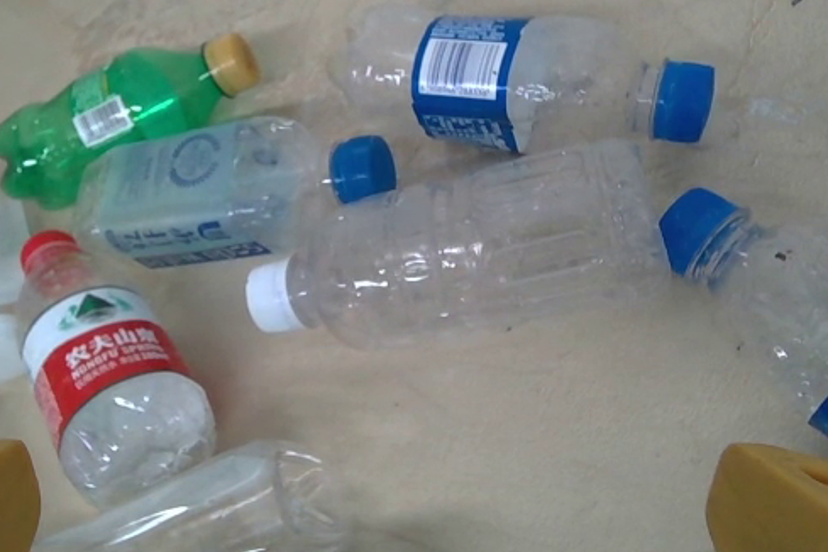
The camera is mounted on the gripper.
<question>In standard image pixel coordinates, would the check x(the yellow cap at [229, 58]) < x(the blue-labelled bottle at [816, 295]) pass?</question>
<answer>Yes</answer>
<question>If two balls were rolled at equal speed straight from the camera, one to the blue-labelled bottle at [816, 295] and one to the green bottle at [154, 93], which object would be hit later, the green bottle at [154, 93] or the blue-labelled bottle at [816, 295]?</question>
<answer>The green bottle</answer>
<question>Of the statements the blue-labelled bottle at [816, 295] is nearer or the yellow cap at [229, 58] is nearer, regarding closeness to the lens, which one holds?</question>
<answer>The blue-labelled bottle is nearer</answer>
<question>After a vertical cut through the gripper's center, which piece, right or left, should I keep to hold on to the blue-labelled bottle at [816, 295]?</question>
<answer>Right</answer>
